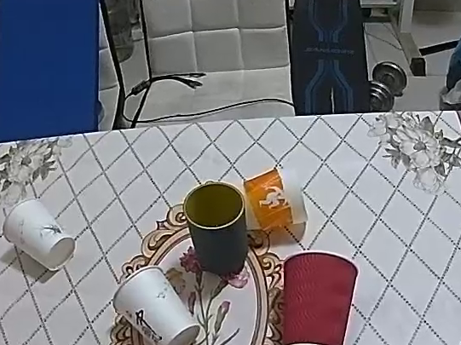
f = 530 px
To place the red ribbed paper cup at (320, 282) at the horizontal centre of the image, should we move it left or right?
left
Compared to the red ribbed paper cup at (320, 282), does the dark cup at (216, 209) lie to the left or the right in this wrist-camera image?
left
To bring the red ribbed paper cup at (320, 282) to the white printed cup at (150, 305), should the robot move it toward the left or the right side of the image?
left
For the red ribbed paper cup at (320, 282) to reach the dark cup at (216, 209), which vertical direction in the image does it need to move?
up
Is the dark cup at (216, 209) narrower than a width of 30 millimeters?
No
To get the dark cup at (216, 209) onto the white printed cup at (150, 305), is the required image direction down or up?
down
